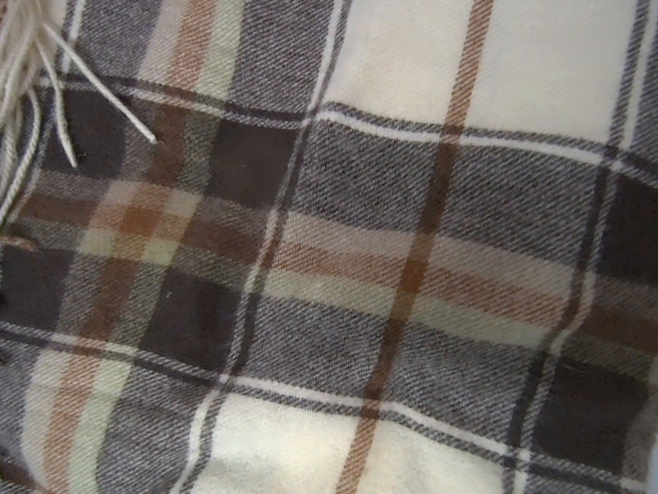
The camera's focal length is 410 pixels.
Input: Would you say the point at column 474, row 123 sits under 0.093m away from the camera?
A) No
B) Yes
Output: A
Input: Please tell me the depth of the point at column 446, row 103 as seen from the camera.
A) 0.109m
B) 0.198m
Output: B
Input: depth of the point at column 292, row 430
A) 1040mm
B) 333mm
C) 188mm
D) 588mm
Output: C
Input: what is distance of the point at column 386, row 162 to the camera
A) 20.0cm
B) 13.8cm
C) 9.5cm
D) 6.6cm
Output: A
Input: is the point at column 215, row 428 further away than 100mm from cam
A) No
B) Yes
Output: B
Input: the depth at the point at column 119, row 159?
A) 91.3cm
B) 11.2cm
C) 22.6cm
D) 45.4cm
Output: C
